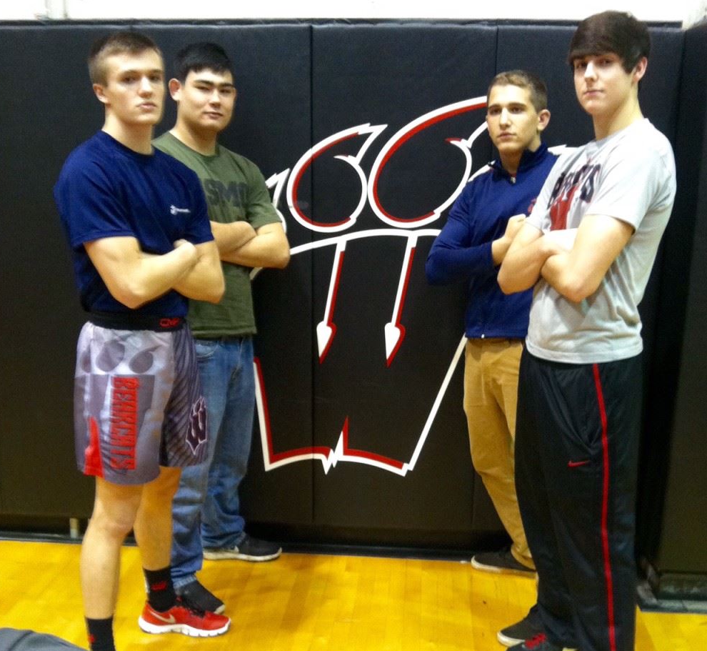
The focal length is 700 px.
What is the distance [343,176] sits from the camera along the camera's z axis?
2446 millimetres

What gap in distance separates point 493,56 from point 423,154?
388 mm

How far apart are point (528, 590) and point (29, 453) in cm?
192

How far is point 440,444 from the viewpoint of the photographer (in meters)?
2.58

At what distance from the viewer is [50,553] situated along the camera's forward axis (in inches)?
105

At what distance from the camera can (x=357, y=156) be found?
243 centimetres

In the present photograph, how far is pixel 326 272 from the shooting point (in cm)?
251

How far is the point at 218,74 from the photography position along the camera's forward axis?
2.20 m

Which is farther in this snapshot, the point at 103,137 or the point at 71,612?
the point at 71,612

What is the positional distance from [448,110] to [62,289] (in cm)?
152

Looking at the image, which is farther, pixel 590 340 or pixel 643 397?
pixel 643 397

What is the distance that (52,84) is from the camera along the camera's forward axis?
2.43 m

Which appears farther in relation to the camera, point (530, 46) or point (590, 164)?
point (530, 46)

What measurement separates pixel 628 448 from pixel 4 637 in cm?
135

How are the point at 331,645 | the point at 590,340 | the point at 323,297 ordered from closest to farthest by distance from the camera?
the point at 590,340, the point at 331,645, the point at 323,297

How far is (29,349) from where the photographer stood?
8.53 ft

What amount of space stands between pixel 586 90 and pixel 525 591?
66.6 inches

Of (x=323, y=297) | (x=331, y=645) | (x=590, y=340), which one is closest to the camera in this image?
(x=590, y=340)

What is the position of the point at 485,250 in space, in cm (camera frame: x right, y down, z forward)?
(41, -23, 215)

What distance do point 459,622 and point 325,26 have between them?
201 cm

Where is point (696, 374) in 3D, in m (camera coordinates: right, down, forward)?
(1.10, 0.16, 2.23)

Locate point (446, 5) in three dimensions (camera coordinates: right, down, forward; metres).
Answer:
(0.34, -1.15, 2.50)

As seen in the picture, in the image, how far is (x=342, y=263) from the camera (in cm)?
250
